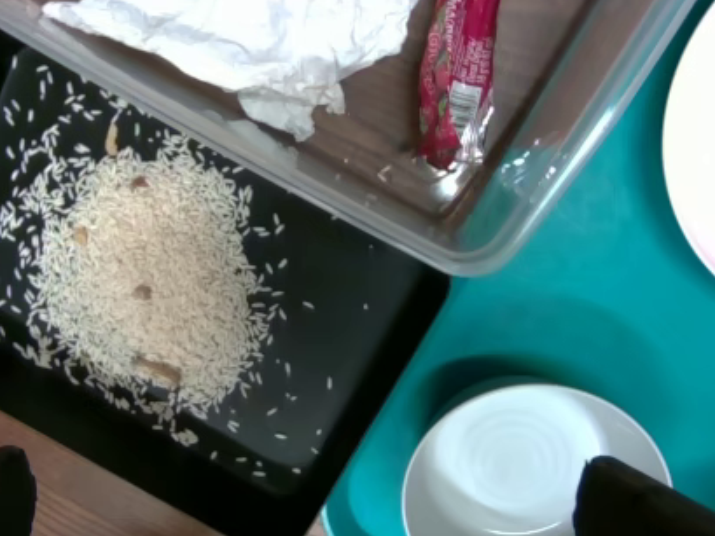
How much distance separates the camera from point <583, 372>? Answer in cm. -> 30.6
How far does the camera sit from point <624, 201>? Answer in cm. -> 29.2
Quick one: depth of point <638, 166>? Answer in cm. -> 28.9
